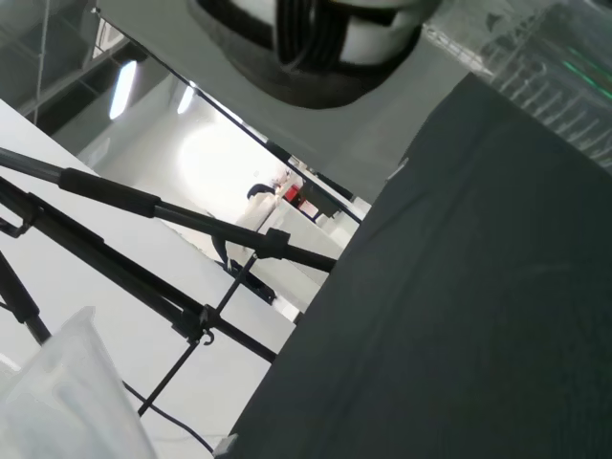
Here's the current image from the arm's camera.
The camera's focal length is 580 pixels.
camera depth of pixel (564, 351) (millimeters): 216
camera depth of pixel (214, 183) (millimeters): 7650
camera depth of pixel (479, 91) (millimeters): 688
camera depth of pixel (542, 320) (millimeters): 242
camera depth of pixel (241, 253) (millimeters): 3054
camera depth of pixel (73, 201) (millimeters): 2455
